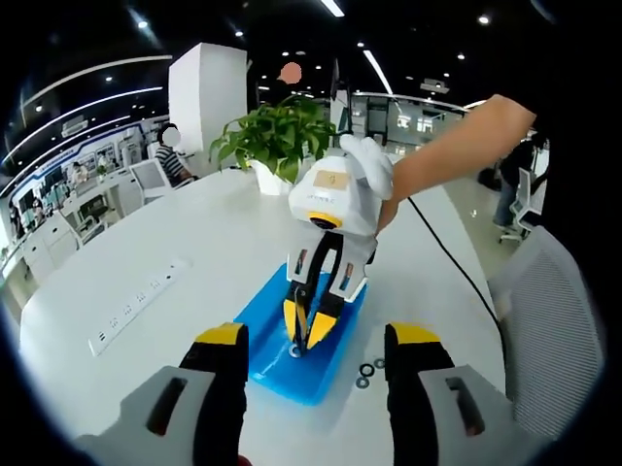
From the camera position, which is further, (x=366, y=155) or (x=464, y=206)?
(x=464, y=206)

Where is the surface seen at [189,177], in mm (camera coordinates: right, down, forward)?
(-1205, -546, 1643)

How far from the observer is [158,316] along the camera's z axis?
0.796 feet

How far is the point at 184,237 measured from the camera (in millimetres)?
452

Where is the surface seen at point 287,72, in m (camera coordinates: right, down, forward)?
(-0.666, -3.834, 3.721)

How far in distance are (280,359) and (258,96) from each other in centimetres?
419.5

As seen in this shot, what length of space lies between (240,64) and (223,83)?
1.879ft

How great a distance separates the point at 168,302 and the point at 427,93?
248.81 inches

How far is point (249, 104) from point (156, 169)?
265.9 centimetres

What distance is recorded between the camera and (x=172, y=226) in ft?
1.654

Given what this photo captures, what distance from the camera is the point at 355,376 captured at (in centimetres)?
19.2

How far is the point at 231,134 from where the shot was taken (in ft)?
1.678

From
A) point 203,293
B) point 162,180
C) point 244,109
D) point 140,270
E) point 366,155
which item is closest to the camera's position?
point 366,155

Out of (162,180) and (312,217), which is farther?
(162,180)

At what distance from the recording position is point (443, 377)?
0.050m

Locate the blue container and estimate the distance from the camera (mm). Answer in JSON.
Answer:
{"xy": [277, 364], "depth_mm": 204}

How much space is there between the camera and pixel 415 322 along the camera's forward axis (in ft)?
0.817

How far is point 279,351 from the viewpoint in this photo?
219 millimetres
